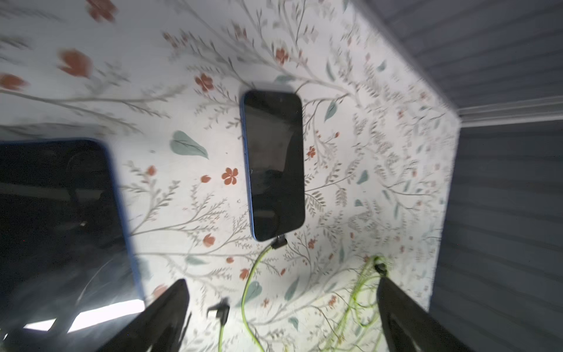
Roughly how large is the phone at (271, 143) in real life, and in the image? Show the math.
True size ≈ 14.4 cm
Opposite edges: (270, 91), (275, 236)
Size in pixels = √((275 − 270)² + (236 − 91)²) = 145 px
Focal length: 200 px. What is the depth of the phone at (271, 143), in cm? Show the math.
Depth = focal length × true size ÷ size in pixels = 200 × 14.4 ÷ 145 = 19.9 cm
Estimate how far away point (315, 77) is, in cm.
23.9
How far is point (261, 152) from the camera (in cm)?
19.9
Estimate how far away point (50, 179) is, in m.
0.123
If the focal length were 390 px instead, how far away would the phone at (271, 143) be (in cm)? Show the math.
Depth = focal length × true size ÷ size in pixels = 390 × 14.4 ÷ 145 = 38.7 cm
